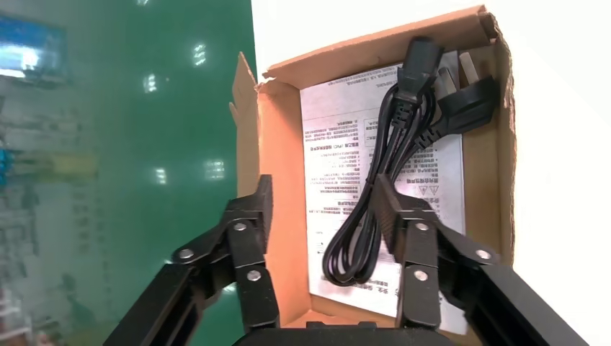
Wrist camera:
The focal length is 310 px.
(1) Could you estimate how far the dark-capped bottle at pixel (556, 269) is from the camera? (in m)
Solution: not in frame
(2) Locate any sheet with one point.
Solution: (339, 144)
